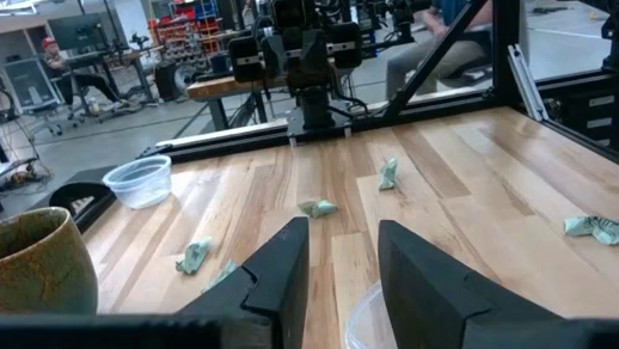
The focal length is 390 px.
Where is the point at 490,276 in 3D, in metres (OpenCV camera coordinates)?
(0.161, 0.091, 0.341)

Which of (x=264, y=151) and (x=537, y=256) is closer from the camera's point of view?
(x=537, y=256)

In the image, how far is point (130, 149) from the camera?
3.45 meters

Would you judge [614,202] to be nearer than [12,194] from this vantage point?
Yes

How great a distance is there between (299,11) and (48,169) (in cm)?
372.4

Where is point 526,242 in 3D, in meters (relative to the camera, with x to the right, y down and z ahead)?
(0.211, 0.066, 0.373)

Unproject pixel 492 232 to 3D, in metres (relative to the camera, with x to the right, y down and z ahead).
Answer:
(0.189, 0.060, 0.396)

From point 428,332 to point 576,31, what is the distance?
4533 millimetres

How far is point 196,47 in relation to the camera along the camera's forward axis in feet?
14.89

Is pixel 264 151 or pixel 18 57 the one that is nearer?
pixel 264 151

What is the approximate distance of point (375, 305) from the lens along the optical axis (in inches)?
13.10

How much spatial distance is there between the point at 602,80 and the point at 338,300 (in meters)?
0.67

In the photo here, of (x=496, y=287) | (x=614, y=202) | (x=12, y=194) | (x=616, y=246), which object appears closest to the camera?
(x=496, y=287)

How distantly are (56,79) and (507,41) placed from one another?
5.13 m

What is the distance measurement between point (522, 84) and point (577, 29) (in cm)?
391.7

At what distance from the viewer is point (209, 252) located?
46.2cm

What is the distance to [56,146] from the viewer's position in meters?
4.08

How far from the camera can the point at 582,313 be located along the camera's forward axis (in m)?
0.29

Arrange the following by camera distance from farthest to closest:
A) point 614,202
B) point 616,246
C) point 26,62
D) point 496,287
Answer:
point 26,62 > point 614,202 > point 616,246 > point 496,287

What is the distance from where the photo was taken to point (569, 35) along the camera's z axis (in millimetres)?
3582

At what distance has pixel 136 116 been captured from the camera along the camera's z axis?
182.93 inches

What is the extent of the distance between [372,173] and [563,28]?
14.100 ft

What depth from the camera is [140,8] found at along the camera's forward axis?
4.57m
